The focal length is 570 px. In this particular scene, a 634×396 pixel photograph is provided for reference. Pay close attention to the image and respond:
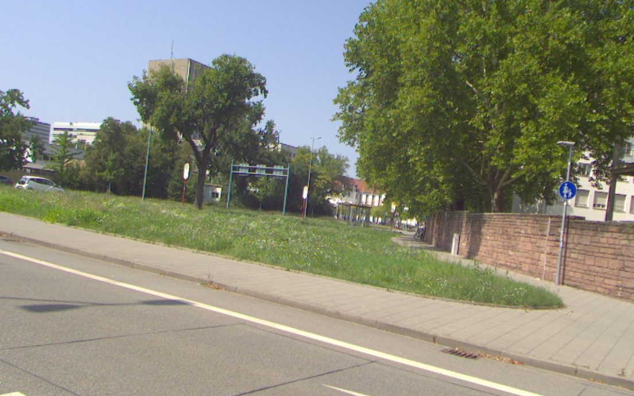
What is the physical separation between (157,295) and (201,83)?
31397 millimetres

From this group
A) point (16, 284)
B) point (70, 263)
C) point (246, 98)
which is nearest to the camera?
point (16, 284)

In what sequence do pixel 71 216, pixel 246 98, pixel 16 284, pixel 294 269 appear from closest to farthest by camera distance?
pixel 16 284 → pixel 294 269 → pixel 71 216 → pixel 246 98

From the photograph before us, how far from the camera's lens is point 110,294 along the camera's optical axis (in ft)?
28.4

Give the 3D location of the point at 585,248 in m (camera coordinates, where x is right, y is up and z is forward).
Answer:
(8.68, -1.59, 18.01)

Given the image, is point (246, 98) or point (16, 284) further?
point (246, 98)

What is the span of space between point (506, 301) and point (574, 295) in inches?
203

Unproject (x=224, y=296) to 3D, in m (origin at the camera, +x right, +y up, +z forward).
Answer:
(-1.64, -1.69, 10.06)

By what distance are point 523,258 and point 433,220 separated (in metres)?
20.3

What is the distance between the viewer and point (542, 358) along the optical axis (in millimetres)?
7607

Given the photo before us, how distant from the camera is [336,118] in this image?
43500 mm

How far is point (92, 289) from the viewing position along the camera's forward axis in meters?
8.89

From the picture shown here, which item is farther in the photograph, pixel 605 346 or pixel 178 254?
pixel 178 254

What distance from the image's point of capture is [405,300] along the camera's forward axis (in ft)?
36.5

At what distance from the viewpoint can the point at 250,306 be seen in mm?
9265

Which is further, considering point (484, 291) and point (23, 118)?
point (23, 118)

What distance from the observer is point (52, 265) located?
11092 mm

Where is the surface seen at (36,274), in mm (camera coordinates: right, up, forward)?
(-4788, -1261, 9729)

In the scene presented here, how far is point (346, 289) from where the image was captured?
11.6 meters

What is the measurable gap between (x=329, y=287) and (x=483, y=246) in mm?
16265

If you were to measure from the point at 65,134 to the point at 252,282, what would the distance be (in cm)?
7295

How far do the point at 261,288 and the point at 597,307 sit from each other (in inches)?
340

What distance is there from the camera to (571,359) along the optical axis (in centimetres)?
771
